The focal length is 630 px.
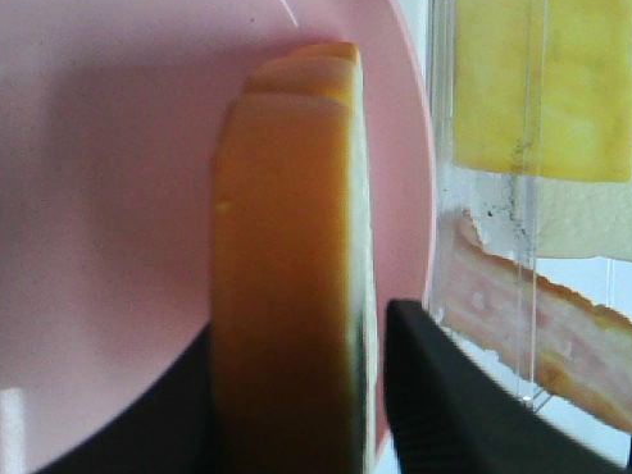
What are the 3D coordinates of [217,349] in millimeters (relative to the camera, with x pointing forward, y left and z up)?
(81, 12, -14)

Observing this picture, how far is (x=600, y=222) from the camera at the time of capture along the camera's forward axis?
337 mm

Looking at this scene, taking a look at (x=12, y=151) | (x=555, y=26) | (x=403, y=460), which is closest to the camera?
(x=403, y=460)

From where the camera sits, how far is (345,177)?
0.082 meters

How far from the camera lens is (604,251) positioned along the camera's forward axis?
13.39 inches

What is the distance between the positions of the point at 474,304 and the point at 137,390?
15.6 cm

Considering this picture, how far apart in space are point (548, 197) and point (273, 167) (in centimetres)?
29.9

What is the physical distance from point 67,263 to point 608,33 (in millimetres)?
192

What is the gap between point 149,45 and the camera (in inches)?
6.13

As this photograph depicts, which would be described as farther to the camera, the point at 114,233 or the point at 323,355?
the point at 114,233

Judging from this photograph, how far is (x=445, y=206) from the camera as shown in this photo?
0.284 m

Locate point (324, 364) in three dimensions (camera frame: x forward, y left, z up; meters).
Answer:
(0.081, -0.001, -0.016)

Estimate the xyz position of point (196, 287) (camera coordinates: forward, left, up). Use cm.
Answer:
(18.1, 3.4, -1.4)

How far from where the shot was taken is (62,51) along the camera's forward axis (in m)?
0.139

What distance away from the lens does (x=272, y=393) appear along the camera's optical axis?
82 millimetres

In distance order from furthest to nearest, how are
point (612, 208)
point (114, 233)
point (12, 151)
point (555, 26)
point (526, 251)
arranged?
point (612, 208) → point (526, 251) → point (555, 26) → point (114, 233) → point (12, 151)

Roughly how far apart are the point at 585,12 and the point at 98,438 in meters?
0.217

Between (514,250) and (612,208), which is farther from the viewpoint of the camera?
(612,208)

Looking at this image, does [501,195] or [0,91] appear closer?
[0,91]

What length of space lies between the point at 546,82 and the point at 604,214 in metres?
0.126

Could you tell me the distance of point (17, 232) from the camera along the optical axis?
14.0 cm

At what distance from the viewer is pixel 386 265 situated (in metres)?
0.225

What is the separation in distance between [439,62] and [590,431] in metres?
0.396
